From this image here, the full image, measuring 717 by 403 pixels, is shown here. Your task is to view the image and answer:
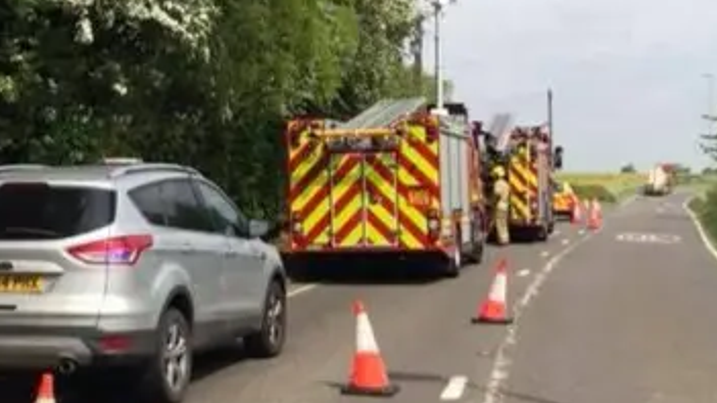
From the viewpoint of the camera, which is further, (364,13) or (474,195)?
(364,13)

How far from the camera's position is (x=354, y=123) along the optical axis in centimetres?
2378

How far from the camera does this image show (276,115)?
26.8m

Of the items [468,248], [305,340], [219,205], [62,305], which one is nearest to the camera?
[62,305]

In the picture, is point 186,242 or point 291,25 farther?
point 291,25

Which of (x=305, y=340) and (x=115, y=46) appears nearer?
(x=305, y=340)

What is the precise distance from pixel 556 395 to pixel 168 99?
10.9 metres

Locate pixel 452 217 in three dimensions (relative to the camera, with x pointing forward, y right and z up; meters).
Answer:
(24.30, 1.54, -0.27)

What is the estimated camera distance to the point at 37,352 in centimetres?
991

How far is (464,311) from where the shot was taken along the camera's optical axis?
1831cm

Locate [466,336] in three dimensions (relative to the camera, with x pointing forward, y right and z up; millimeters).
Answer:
(15549, 1136, -1419)

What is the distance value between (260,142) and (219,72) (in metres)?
9.44

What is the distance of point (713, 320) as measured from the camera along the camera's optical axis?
59.3ft

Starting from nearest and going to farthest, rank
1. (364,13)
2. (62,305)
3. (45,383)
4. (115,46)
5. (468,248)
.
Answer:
1. (45,383)
2. (62,305)
3. (115,46)
4. (468,248)
5. (364,13)

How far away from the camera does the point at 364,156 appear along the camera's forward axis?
23079 millimetres

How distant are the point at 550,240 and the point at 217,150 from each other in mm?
15204

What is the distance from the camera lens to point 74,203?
10178 millimetres

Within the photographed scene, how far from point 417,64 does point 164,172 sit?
123 feet

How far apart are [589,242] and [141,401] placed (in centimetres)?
2910

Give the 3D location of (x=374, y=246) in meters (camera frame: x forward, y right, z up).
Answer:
(22.94, 0.25, -0.70)

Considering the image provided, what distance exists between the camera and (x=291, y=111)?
93.2ft

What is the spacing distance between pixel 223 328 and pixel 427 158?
1143 centimetres

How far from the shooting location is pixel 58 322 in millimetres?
9880
